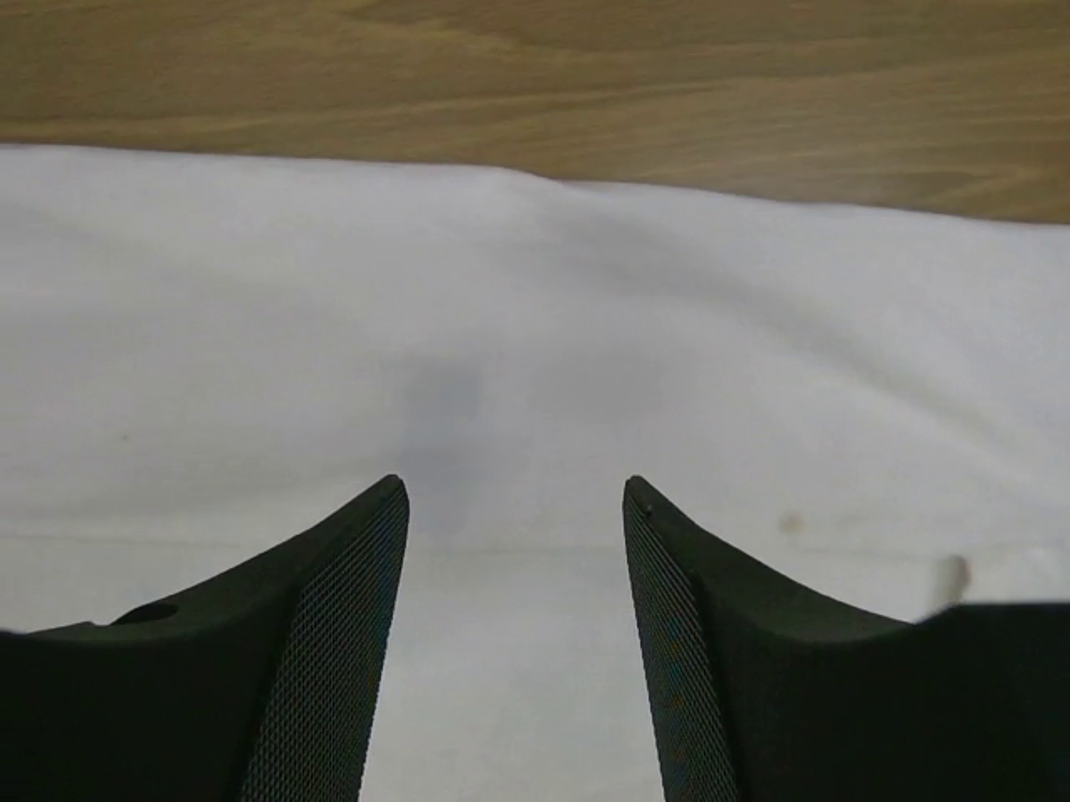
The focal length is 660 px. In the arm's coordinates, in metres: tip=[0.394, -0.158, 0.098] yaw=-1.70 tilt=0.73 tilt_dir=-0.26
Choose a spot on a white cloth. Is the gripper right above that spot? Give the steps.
White cloth: pixel (243, 338)
Where the gripper would land: (496, 429)
Offset right in the picture ≈ -0.083 m
Offset up in the picture ≈ 0.032 m
Picture right, in the arm's axes = (cos(yaw), sin(yaw)) = (cos(-1.70), sin(-1.70)) = (-0.129, -0.992)
Picture up, in the arm's axes = (-sin(yaw), cos(yaw)) = (0.992, -0.129)
Move = offset right × picture right + offset up × picture up = -0.083 × (-0.129, -0.992) + 0.032 × (0.992, -0.129) = (0.042, 0.078) m
Target = tip + move = (0.394, -0.158) + (0.042, 0.078) = (0.436, -0.080) m
Length of the move = √(0.042² + 0.078²) = 0.089 m
Lined up (within 0.02 m)? 0.089 ≥ 0.02, so no
